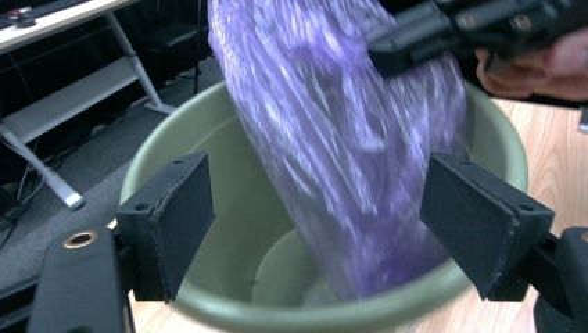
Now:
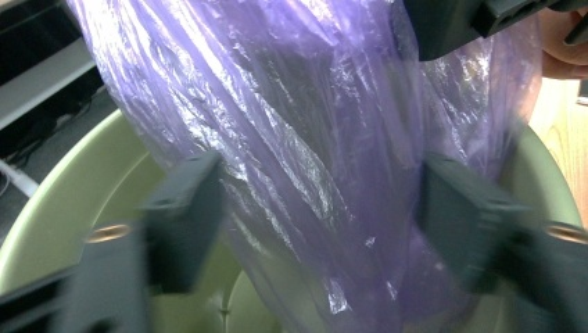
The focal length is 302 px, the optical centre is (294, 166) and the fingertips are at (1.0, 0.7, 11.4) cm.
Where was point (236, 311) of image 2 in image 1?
[262, 282]
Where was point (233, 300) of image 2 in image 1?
[260, 272]
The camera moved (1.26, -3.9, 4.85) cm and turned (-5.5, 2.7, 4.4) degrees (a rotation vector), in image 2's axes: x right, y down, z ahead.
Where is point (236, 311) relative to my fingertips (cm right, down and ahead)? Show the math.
Match in image 1: (262, 282)
Lens distortion: small
With the camera's turn undone = (262, 282) rotated by (5.5, -2.7, -4.4) degrees = (256, 253)
Disparity in y = 253 - 311 = -58 px
Pixels from centre = 253 - 166 = 87 px
Depth = (focal length * move down - pixels from centre * move ahead) / disparity = (302 * (-3.9) - 87 * 4.85) / (-58) = (-1177.8 - 421.95) / (-58) = -1599.75 / (-58) = 27.6 cm
Right of the camera = (x - centre x) * depth / focal length = (236 - 294) * 27.6 / 302 = -5.3 cm
Down from the camera = (y - centre y) * depth / focal length = (311 - 166) * 27.6 / 302 = 13.3 cm
Offset = (right, down, depth) - fingertips = (-5.3, 13.3, 27.6) - (1.0, 0.7, 11.4) = (-6.3, 12.6, 16.2) cm
Would closing now pinch that exact spot? no
